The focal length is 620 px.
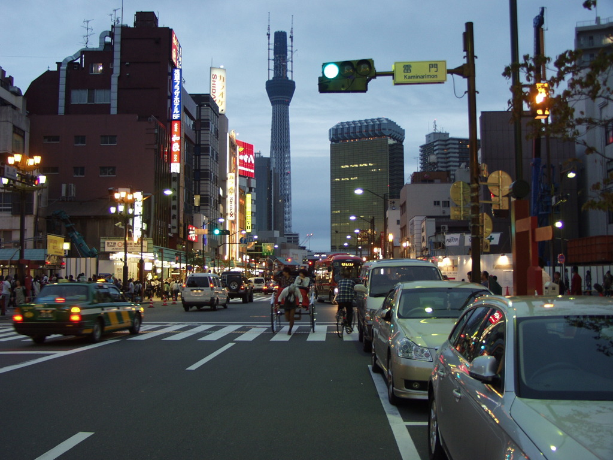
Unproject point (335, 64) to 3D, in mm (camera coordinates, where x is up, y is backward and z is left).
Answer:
(3213, -12117, -566)

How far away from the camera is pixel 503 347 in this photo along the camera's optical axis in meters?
4.34

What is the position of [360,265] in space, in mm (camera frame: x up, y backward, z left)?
(-2444, -43406, -3781)

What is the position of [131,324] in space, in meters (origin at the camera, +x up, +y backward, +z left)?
(-2.80, -18.34, 5.16)

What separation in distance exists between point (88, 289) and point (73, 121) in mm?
53082

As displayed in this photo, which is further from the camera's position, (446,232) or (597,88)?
(446,232)

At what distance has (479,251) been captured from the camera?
52.3ft

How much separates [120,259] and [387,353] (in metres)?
48.5

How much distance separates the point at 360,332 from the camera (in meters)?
16.3

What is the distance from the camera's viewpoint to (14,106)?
58.1 m

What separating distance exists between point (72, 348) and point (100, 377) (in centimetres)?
481

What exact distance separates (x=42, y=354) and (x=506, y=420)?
1273 centimetres

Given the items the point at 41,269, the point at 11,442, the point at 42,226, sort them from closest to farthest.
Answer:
the point at 11,442 → the point at 41,269 → the point at 42,226

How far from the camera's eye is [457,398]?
4.79 meters

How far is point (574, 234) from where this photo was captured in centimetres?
7200

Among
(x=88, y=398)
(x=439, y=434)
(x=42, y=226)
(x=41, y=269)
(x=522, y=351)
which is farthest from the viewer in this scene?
(x=42, y=226)

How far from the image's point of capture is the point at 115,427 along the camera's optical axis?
23.5ft

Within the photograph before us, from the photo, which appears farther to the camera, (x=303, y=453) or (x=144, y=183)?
(x=144, y=183)

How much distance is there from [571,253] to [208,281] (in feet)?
95.9

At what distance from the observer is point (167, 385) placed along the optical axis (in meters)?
9.95

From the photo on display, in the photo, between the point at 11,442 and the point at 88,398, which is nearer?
the point at 11,442

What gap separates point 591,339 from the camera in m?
4.32

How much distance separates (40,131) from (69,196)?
27.3 feet
